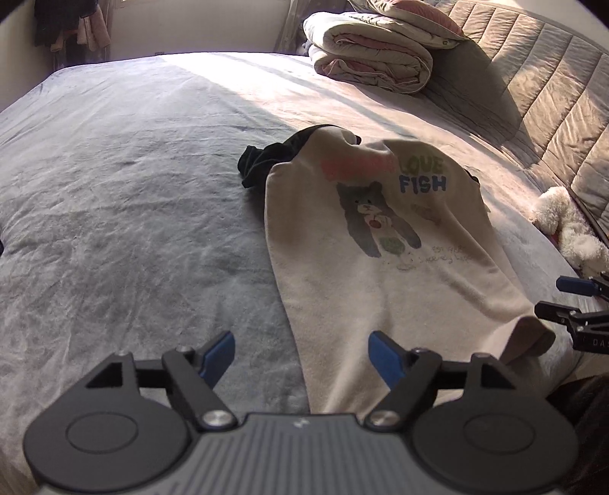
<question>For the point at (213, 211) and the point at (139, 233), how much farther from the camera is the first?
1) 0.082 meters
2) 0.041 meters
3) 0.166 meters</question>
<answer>2)</answer>
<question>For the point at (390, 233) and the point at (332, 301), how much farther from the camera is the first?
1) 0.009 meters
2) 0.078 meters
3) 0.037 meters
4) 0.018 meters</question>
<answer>2)</answer>
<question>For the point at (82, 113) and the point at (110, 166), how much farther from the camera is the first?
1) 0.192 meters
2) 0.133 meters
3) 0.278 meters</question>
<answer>2)</answer>
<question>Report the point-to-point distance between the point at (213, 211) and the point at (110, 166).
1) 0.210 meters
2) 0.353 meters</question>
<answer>1)</answer>
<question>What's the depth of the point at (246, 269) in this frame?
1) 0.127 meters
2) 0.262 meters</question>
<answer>2)</answer>
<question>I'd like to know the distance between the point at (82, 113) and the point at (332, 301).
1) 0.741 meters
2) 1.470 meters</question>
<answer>1)</answer>
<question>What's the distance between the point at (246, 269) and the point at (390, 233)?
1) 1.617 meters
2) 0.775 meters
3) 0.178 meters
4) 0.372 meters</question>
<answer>3)</answer>
